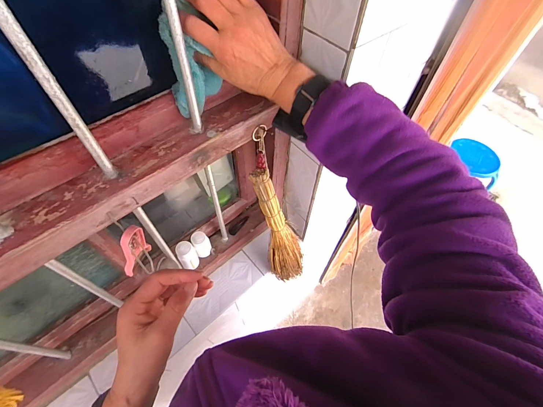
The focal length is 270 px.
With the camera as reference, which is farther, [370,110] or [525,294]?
[370,110]

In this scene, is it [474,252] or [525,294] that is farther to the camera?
[474,252]

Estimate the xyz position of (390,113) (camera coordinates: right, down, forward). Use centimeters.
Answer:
(13.0, -9.8, 29.4)

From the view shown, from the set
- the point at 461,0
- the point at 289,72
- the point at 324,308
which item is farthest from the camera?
the point at 324,308

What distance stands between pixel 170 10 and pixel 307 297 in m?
1.477

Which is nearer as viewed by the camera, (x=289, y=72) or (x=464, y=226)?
(x=464, y=226)

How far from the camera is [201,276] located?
0.305m

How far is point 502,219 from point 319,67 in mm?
281

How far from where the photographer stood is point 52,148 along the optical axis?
0.312 m

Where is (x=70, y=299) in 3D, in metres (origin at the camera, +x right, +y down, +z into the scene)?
(-0.384, 0.184, 0.516)

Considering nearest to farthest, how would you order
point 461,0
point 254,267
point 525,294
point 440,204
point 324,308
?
point 525,294, point 440,204, point 461,0, point 254,267, point 324,308

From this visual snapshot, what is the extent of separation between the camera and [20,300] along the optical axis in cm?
44.5

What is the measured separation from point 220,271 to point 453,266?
536 millimetres

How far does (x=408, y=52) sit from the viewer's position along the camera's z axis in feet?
1.703

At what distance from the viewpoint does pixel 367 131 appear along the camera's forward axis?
0.289 meters

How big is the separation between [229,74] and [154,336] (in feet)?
0.992

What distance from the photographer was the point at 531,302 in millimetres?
190

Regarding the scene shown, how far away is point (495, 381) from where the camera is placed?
151mm

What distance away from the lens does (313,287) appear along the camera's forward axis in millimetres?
1529

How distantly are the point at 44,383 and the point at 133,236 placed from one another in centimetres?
37.9

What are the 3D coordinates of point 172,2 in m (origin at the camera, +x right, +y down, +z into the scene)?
(-0.096, -0.195, 0.262)

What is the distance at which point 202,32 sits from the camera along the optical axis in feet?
0.976

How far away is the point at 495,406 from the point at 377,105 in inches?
10.47
